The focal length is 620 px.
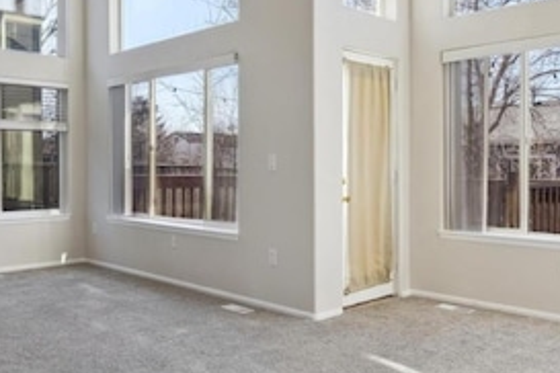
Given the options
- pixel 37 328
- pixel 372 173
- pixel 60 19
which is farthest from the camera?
pixel 60 19

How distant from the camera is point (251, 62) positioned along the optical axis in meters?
5.19

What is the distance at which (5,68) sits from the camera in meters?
6.45

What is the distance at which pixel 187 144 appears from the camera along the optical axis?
6.04 metres

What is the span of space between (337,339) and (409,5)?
311cm

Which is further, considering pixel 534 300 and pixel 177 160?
pixel 177 160

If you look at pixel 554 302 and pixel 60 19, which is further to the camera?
pixel 60 19

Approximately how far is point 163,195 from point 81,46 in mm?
2171

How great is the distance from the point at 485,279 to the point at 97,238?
13.7ft

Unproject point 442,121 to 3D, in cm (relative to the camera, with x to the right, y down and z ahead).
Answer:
(139, -56, 547)

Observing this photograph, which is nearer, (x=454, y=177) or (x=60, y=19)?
(x=454, y=177)

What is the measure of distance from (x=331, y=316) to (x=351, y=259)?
25.9 inches

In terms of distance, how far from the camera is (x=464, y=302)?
5.32 m

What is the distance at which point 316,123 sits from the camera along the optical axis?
473 cm

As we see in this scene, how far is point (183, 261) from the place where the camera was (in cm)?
587

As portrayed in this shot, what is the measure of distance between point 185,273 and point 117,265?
1.20m

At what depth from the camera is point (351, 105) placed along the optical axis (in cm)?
524

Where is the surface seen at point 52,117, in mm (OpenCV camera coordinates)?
(-2626, -789, 6914)

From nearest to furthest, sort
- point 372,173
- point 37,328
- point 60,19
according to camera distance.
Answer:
point 37,328
point 372,173
point 60,19

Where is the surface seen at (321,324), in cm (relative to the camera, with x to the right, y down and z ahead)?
(29, 102, 459)

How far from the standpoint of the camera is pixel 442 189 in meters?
5.51

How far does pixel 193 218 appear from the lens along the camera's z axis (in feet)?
19.7

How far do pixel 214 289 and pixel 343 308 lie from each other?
122 centimetres
